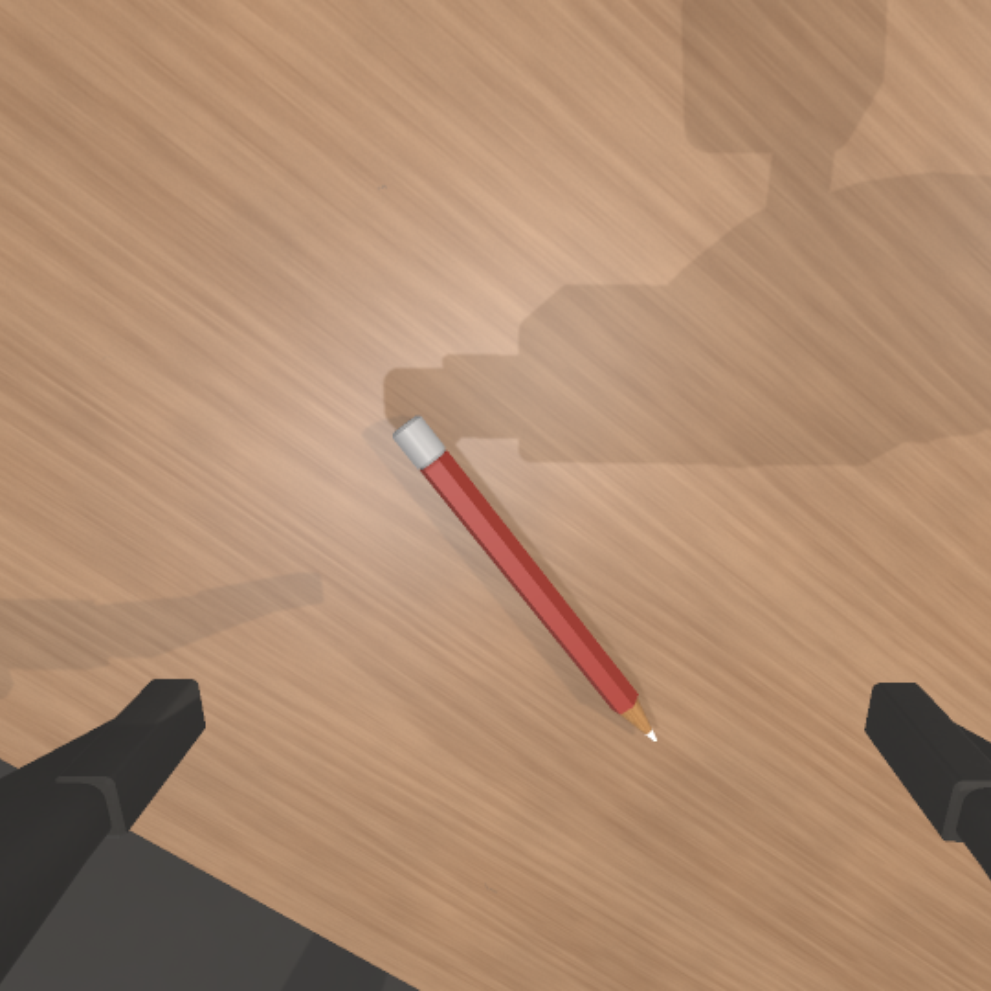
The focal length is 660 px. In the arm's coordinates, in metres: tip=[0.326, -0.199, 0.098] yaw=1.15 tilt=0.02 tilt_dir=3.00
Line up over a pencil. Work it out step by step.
Pencil: at (520, 569)
Going straight down, the gripper lands at: (539, 514)
Error right in the picture ~ -0.005 m
Error up in the picture ~ -0.014 m
Picture right, in the arm's axes = (cos(yaw), sin(yaw)) = (cos(1.15), sin(1.15)) = (0.408, 0.913)
Picture up, in the arm's axes = (-sin(yaw), cos(yaw)) = (-0.913, 0.408)
Move = error right * picture right + error up * picture up = -0.005 * (0.408, 0.913) + (-0.014) * (-0.913, 0.408) = (0.011, -0.010) m
Goal = tip + move = (0.326, -0.199) + (0.011, -0.010) = (0.337, -0.209) m
Length of the move = sqrt(0.011**2 + (-0.010)**2) = 0.015 m
Lined up before moving (within 0.02 m)? 0.015 < 0.02, so yes
